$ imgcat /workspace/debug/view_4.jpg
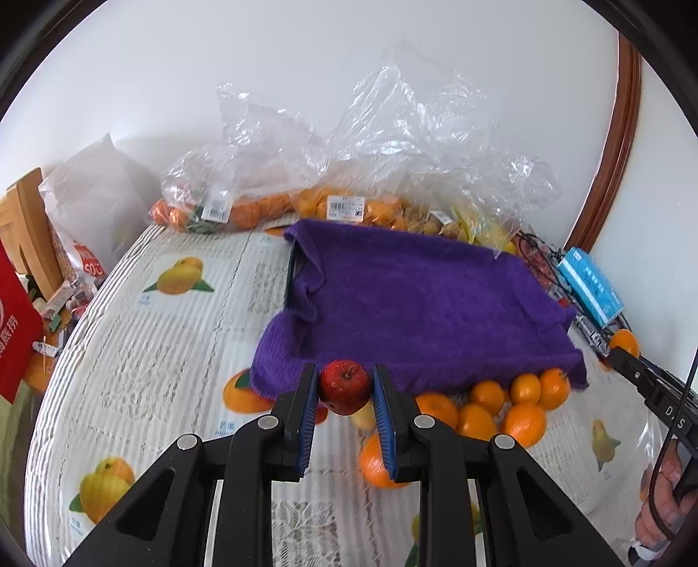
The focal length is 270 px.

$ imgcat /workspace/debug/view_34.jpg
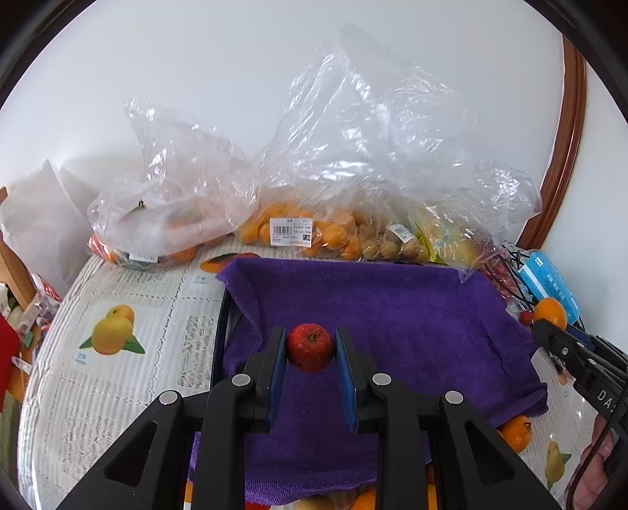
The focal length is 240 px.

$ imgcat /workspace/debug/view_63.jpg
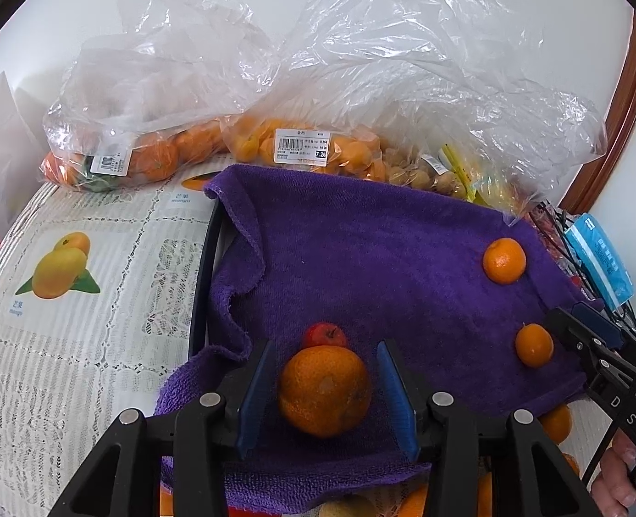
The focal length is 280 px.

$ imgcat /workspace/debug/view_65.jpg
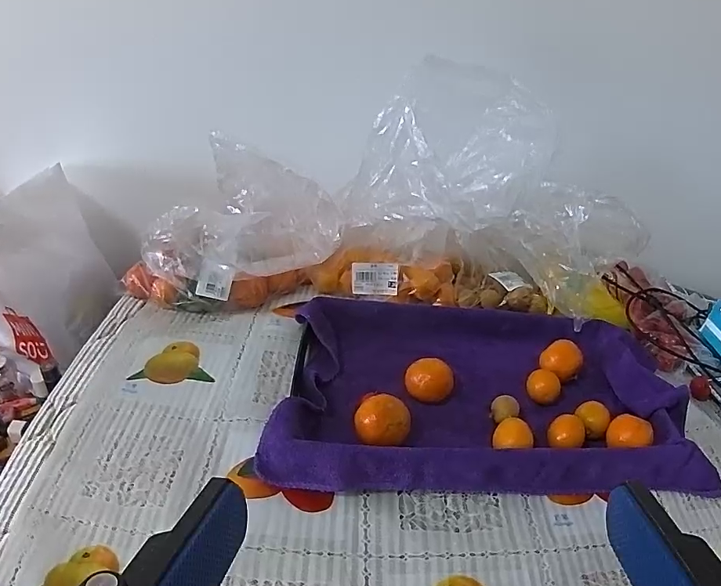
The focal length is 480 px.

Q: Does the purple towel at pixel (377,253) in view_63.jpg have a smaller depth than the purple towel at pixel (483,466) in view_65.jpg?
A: Yes.
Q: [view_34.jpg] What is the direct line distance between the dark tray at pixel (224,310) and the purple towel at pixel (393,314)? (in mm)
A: 177 millimeters.
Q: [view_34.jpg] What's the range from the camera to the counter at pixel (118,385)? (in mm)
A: 146 millimeters.
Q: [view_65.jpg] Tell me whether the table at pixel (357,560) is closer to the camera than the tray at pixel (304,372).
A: Yes.
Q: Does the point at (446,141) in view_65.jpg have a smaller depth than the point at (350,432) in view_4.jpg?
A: No.
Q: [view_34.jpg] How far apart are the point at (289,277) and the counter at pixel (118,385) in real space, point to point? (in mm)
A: 206 millimeters.
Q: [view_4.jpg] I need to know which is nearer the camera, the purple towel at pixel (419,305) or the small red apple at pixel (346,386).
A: The small red apple.
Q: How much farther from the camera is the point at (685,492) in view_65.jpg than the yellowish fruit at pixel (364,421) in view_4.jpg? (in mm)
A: 143 millimeters.
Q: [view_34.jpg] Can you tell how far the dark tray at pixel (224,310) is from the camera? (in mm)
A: 197 millimeters.
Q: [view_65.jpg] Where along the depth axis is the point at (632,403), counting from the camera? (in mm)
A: 388 millimeters.
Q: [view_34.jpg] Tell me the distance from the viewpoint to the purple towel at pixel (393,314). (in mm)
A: 255 millimeters.
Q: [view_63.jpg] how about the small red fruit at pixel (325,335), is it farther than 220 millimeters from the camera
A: No.
